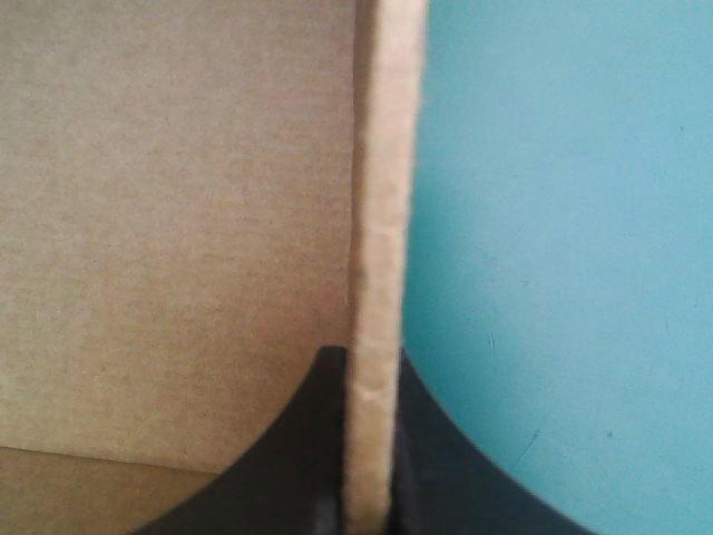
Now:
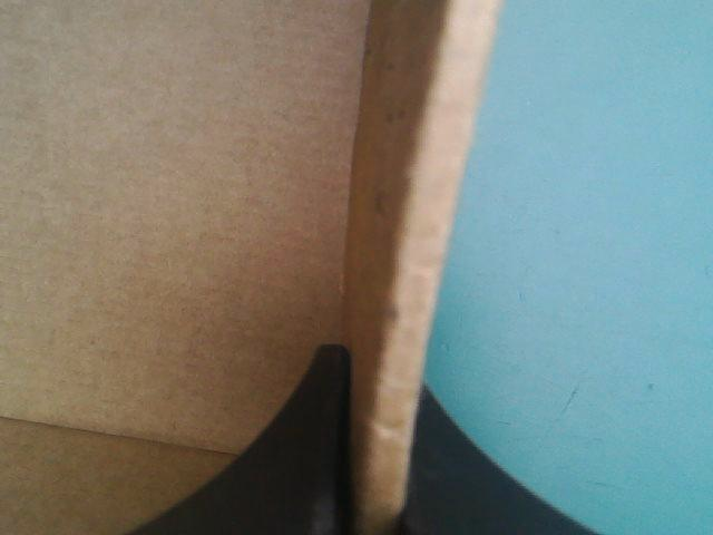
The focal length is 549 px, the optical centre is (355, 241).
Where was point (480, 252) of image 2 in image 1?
[454, 298]
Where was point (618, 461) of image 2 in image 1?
[577, 505]
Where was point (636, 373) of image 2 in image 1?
[596, 420]
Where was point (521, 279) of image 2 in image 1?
[491, 324]
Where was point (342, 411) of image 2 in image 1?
on the gripper
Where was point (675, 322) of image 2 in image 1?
[634, 374]
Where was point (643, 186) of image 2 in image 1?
[605, 246]
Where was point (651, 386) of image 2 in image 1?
[609, 433]
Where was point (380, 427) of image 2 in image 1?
moved
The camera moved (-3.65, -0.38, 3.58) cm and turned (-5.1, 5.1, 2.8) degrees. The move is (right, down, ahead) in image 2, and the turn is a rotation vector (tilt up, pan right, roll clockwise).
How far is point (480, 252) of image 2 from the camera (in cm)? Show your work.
In image 1: (454, 298)
Lens distortion: small
Without the rotation = (454, 298) rotated by (5.1, -5.1, -2.8) degrees = (405, 245)
Parallax in x = 405 - 480 = -75 px
Pixels from centre = 405 - 355 = 50 px
Depth = (focal length · move right - pixels from centre · move ahead) / parallax = (549 · (-3.65) - 50 · 3.58) / (-75) = (-2003.85 - 179) / (-75) = -2182.85 / (-75) = 29.1 cm
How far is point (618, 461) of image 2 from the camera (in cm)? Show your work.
In image 1: (577, 505)
Lens distortion: small
Without the rotation = (577, 505) rotated by (5.1, -5.1, -2.8) degrees = (526, 431)
Parallax in x = 526 - 618 = -92 px
Pixels from centre = 526 - 355 = 171 px
Depth = (focal length · move right - pixels from centre · move ahead) / parallax = (549 · (-3.65) - 171 · 3.58) / (-92) = (-2003.85 - 612.18) / (-92) = -2616.03 / (-92) = 28.4 cm
